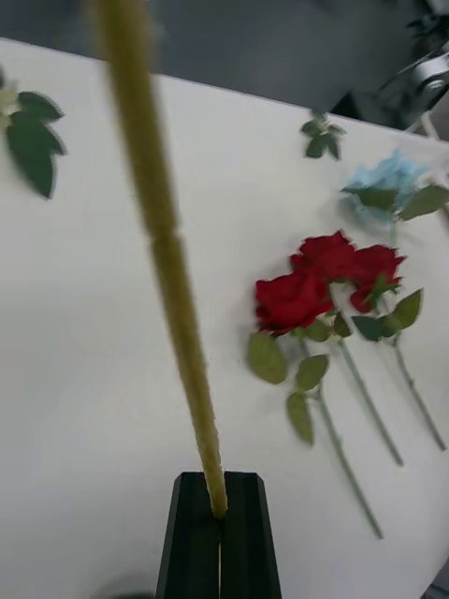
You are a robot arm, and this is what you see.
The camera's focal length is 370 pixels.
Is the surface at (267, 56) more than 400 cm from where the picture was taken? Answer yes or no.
No
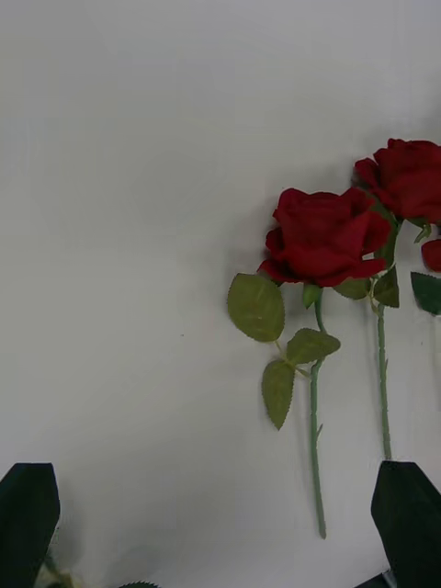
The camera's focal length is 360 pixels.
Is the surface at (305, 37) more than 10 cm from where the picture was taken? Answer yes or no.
Yes
